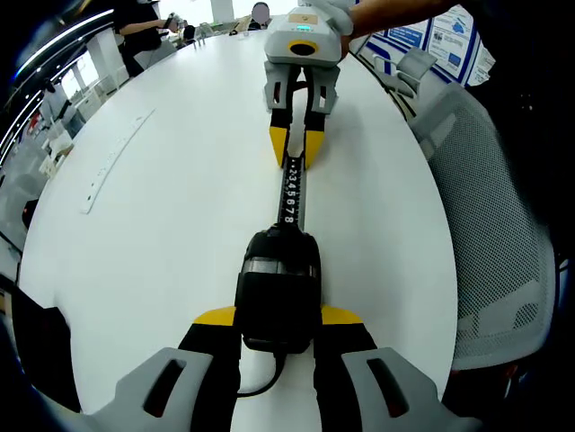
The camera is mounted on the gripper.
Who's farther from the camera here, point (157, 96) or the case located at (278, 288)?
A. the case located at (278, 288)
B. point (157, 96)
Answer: B.
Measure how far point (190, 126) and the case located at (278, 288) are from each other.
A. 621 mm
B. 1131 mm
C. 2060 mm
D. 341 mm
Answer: D.
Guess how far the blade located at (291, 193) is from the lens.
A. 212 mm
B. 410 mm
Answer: A.
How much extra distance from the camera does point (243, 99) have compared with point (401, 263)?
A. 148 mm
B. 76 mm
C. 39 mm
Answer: A.
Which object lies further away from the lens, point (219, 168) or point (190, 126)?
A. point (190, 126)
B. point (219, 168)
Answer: A.
